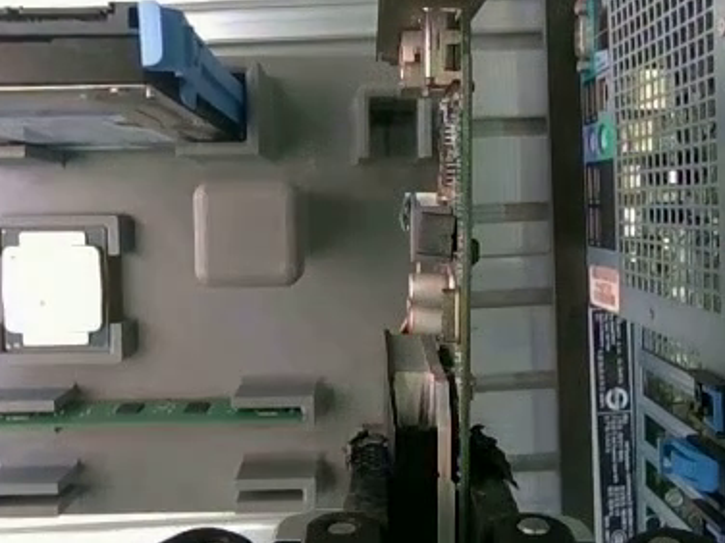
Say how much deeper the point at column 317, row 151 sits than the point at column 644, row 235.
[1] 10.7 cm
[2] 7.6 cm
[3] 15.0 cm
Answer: [2]
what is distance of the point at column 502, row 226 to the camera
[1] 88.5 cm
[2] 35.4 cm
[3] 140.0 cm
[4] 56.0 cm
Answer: [2]
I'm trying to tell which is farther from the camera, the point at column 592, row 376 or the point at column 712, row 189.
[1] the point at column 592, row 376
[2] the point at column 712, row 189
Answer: [1]
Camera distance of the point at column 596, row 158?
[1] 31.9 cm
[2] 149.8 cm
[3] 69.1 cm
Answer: [1]
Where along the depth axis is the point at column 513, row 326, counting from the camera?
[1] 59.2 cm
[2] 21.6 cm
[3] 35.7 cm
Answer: [3]
